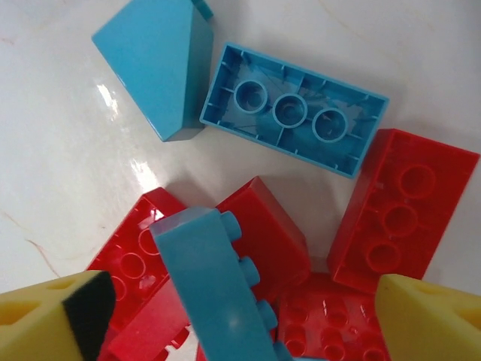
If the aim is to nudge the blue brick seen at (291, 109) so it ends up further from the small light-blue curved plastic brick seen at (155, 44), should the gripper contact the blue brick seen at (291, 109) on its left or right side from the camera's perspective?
Left
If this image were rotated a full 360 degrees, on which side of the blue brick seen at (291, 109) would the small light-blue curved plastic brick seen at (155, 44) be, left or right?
Left
